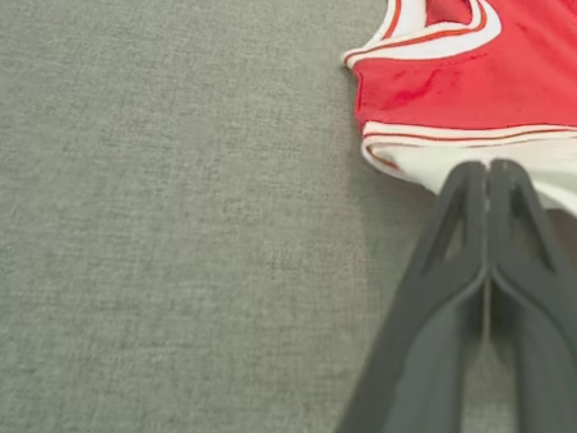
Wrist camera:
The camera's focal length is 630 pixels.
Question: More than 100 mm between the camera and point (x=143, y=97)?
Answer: yes

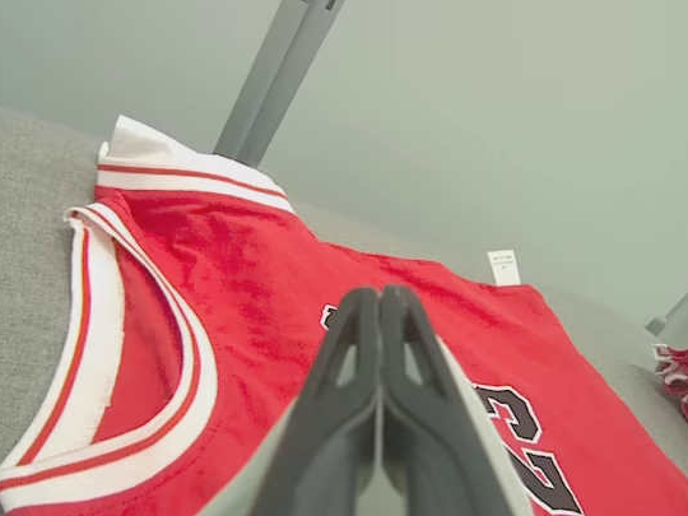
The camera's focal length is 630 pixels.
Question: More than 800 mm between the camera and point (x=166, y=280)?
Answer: no

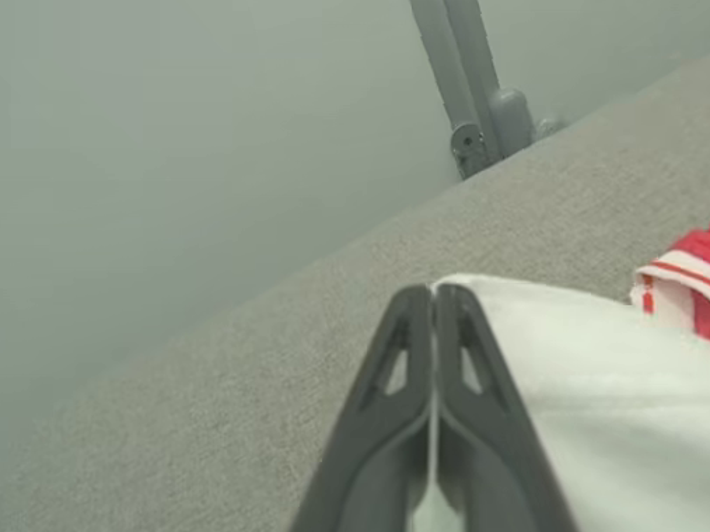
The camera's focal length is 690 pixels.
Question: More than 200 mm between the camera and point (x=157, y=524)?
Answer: yes

